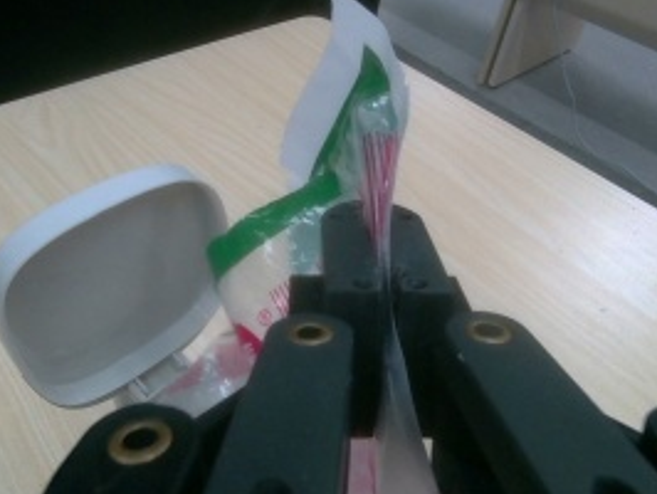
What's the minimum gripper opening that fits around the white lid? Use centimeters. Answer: 7.4
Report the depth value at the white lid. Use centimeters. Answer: 15.7
